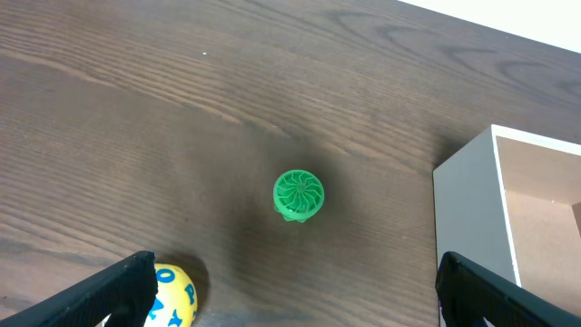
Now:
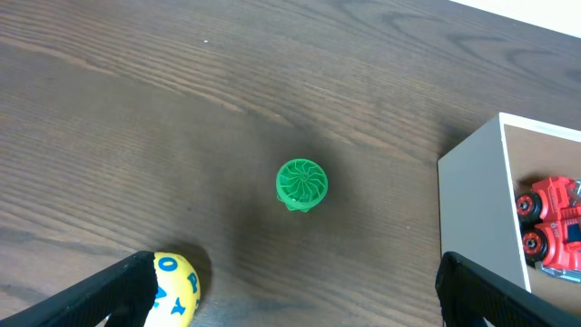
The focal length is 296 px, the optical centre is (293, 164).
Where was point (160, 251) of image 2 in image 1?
[157, 262]
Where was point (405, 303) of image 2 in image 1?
[401, 314]
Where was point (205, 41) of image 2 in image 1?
[204, 53]
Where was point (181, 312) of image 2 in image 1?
[178, 324]
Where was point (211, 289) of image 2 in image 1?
[208, 300]
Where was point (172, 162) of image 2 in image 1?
[171, 173]
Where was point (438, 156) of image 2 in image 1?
[433, 167]
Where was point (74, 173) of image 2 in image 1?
[73, 184]
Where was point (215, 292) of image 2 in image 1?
[212, 304]
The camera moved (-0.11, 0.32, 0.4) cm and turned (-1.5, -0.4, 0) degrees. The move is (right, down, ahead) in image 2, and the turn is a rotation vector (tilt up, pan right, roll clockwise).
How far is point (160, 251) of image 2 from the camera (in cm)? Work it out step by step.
Match in image 1: (157, 262)
Lens distortion: small
With the camera's turn undone = (157, 262) rotated by (1.5, 0.4, 0) degrees = (161, 253)
Disparity in y = 253 - 251 = 2 px, too small to triangulate
Depth by eye ≈ 27.1 cm
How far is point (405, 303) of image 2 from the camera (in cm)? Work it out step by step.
Match in image 1: (401, 314)
Lens distortion: small
With the camera's turn undone = (401, 314) rotated by (1.5, 0.4, 0) degrees = (402, 305)
Disparity in x = 402 - 405 = -3 px, too small to triangulate
Depth by eye ≈ 28.0 cm
